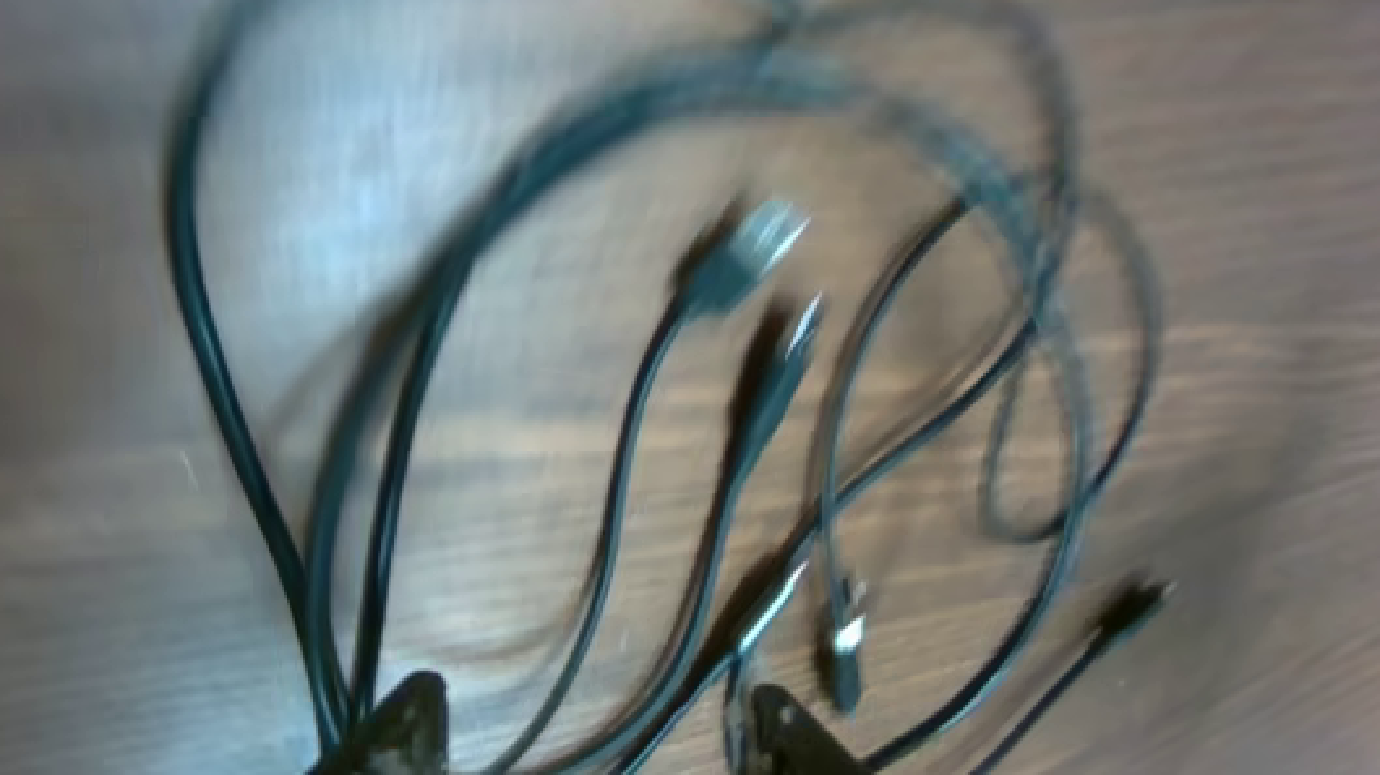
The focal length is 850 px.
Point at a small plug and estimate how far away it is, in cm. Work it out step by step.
Location: (747, 241)
Opposite edges: (711, 228), (764, 277)
Apparent span = √((764 - 711)² + (277 - 228)²) = 72 px
True span ≈ 1.9 cm
Distance = focal length × true span / apparent span = 850 × 1.9 / 72 = 22.4 cm
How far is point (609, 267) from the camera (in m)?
0.202
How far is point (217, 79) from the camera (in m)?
0.160
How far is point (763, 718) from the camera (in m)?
0.084
